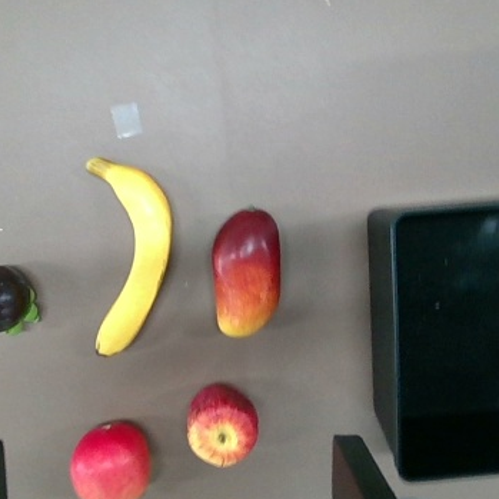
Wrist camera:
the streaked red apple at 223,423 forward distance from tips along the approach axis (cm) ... 33.5
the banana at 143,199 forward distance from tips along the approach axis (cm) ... 35.0
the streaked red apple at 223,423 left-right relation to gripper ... right
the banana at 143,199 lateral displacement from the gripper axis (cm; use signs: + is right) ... -4.9
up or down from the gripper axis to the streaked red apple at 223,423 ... down
